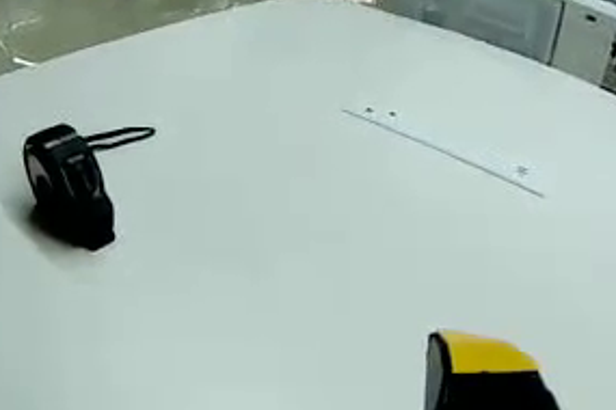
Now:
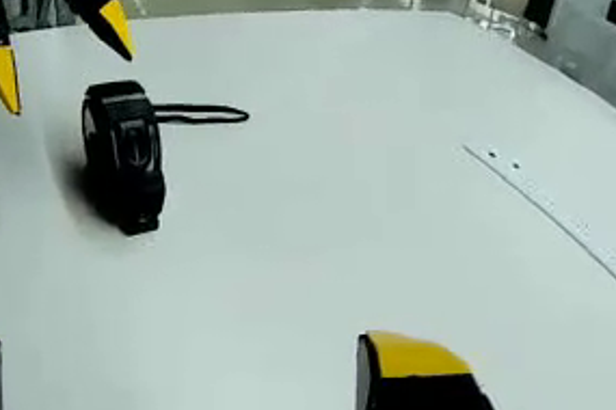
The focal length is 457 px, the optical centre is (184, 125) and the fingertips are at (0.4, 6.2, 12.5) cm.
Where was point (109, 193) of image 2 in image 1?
[66, 221]
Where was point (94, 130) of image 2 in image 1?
[42, 172]
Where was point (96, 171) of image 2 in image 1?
[47, 206]
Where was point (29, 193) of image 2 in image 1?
out of view
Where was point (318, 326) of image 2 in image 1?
[282, 306]
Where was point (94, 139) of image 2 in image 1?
[42, 179]
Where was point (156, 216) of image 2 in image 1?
[112, 231]
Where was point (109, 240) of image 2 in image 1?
[76, 262]
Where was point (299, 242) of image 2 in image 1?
[232, 223]
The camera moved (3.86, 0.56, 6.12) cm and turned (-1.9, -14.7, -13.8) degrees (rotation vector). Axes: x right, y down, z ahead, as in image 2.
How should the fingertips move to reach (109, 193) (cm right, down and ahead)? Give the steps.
Match in image 1: (66, 221)
Lens distortion: too large to triangulate
Depth ≈ 33.0 cm
Right of the camera = (x - centre x) × depth / focal length = (109 - 184) × 33.0 / 457 = -5.4 cm
Down from the camera = (y - centre y) × depth / focal length = (193 - 125) × 33.0 / 457 = 4.9 cm
Offset = (right, down, depth) - fingertips = (-5.4, 4.9, 33.0) - (0.4, 6.2, 12.5) = (-5.8, -1.3, 20.5) cm
Between the fingers? no
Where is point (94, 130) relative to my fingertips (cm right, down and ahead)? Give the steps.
Match in image 1: (42, 172)
Lens distortion: too large to triangulate
Depth ≈ 33.2 cm
Right of the camera ≈ -6.7 cm
Down from the camera ≈ 0.3 cm
Offset = (right, down, depth) - fingertips = (-6.7, 0.3, 33.2) - (0.4, 6.2, 12.5) = (-7.1, -5.9, 20.7) cm
Between the fingers? no
